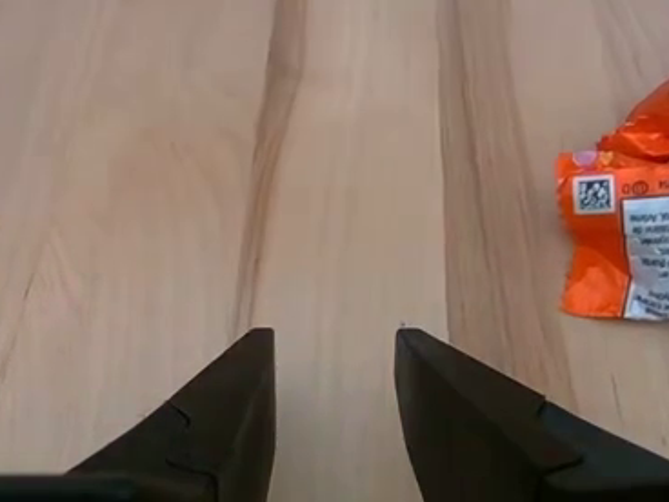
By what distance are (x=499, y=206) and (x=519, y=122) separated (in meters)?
0.03

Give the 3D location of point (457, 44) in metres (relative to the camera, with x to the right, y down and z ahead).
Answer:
(0.035, -0.059, 0.172)

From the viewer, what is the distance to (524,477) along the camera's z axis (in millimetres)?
63

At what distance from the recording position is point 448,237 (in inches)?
5.60

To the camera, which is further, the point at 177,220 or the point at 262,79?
the point at 262,79

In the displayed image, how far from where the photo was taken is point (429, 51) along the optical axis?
0.17 meters

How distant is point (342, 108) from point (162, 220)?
5.7 centimetres

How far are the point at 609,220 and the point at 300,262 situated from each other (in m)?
0.07

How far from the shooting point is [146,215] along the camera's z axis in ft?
0.46

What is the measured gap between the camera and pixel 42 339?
123 mm

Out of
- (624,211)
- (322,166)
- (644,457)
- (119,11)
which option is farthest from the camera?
(119,11)

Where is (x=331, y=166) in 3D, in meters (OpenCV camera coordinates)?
(-0.001, -0.021, 0.149)

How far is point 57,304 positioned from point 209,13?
97mm

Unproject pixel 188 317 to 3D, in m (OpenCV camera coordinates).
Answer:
(-0.032, 0.015, 0.128)

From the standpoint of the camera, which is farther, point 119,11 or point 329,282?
point 119,11

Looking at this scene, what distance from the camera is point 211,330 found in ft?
0.42

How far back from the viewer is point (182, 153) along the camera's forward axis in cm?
14.8

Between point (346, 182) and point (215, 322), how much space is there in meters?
0.05

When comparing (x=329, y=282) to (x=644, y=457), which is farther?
(x=329, y=282)

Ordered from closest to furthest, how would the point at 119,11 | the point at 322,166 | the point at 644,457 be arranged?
the point at 644,457, the point at 322,166, the point at 119,11

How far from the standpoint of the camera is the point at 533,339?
132 millimetres

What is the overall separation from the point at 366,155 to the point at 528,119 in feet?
0.15

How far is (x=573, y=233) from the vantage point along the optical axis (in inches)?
5.39
